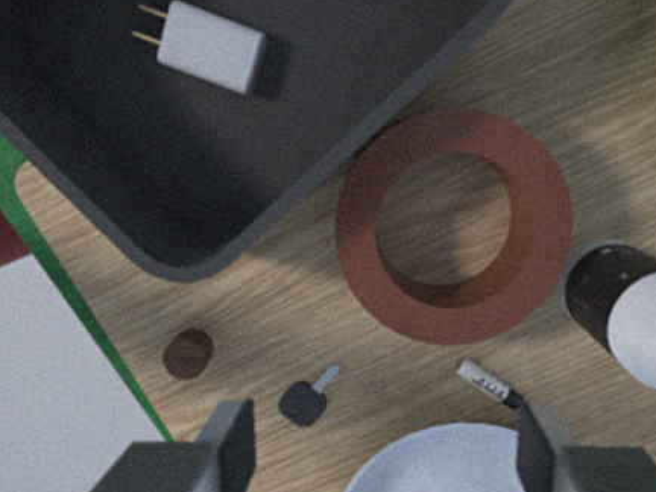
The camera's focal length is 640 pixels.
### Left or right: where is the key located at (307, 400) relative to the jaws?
left

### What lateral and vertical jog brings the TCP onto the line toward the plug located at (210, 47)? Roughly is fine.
9 cm left; 11 cm up

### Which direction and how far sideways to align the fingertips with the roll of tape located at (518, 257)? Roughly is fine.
7 cm right

